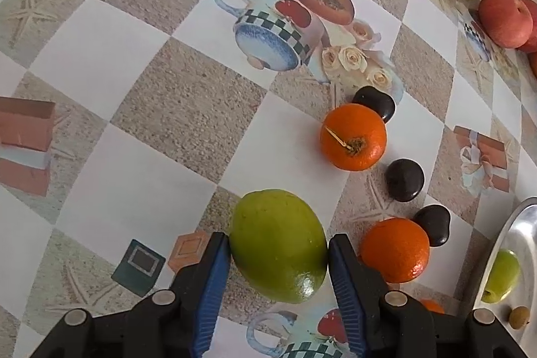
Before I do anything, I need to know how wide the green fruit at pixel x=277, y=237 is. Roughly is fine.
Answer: Roughly 4 cm.
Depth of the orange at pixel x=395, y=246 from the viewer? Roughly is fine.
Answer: Roughly 15 cm.
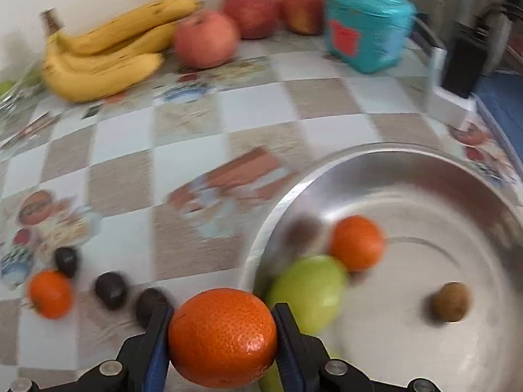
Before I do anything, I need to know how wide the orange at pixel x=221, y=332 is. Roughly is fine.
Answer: Roughly 4 cm.
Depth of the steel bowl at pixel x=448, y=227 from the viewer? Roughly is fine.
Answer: Roughly 18 cm.
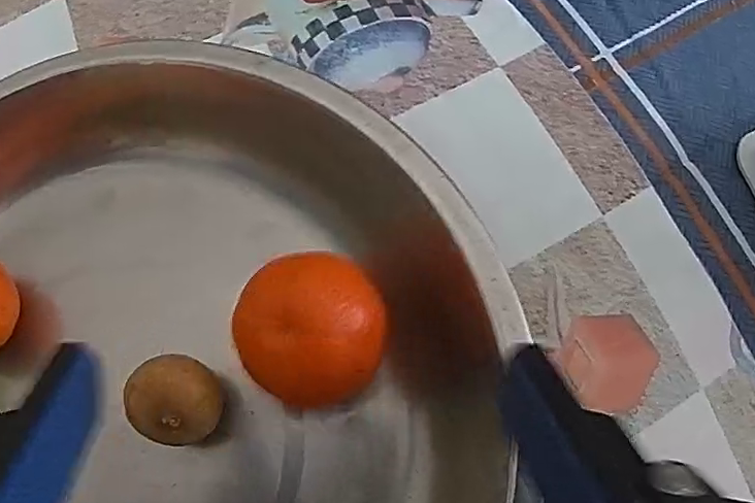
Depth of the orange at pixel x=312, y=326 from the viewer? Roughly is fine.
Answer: Roughly 15 cm.
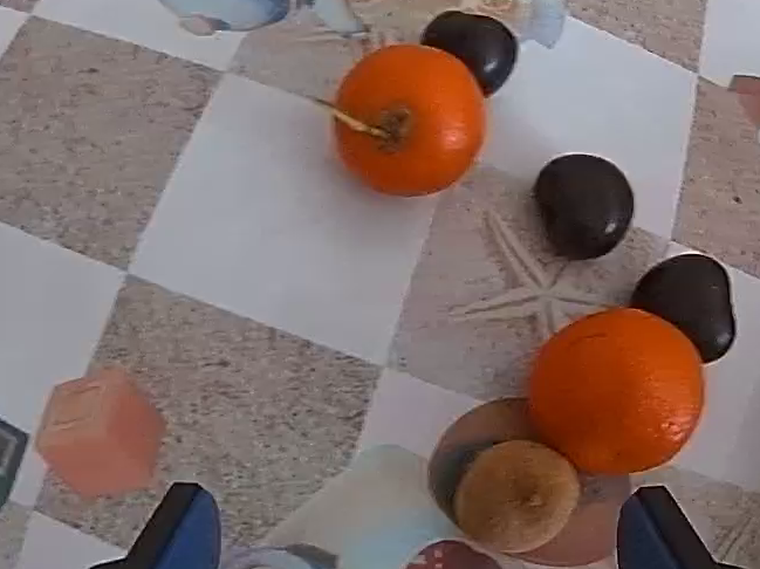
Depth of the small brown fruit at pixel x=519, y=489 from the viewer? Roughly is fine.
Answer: Roughly 15 cm.
